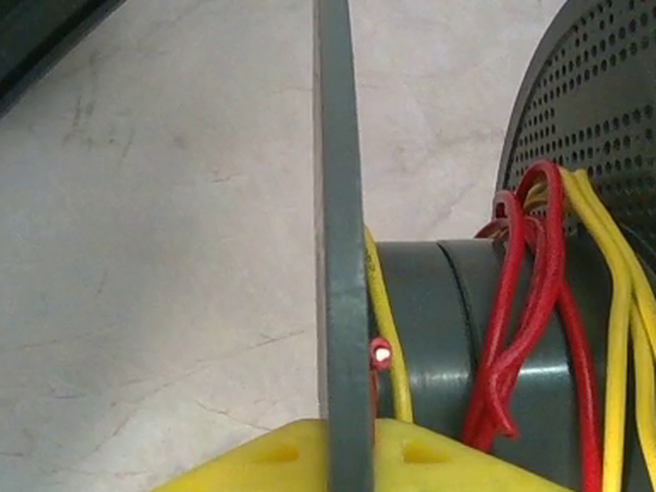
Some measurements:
For the surface at (x=556, y=474) versus the surface at (x=384, y=154), the deeper object is the surface at (x=384, y=154).
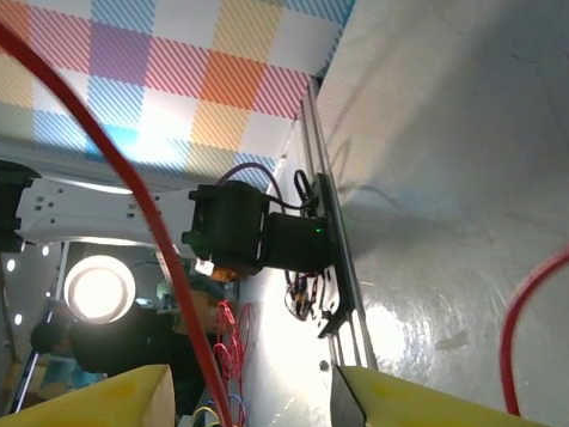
For the surface at (x=273, y=162) versus the surface at (x=19, y=169), the deeper object is the surface at (x=273, y=162).
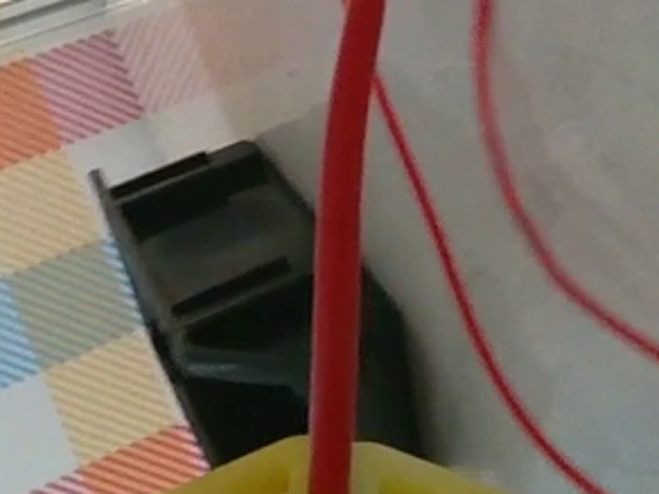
For the surface at (x=644, y=138) versus the surface at (x=502, y=118), the deeper object is the surface at (x=502, y=118).
